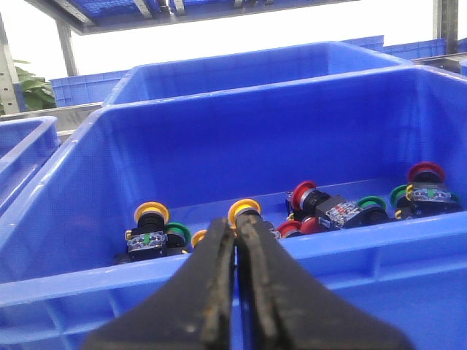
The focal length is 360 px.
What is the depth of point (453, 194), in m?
0.42
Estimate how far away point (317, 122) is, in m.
0.48
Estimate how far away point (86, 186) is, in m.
0.35
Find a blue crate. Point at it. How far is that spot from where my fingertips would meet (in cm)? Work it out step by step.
Where the fingertips would meet: at (232, 262), depth ≈ 11.6 cm
Blue crate: at (159, 80), depth ≈ 72.1 cm
Ahead = object depth − fingertip depth = 72.1 − 11.6 = 60.5 cm
Right of the fingertips ≈ -14.8 cm
Down from the fingertips ≈ -19.2 cm
Straight-line distance = √(ahead² + right² + down²) = √(60.5² + (-14.8)² + (-19.2)²) = 65.2 cm
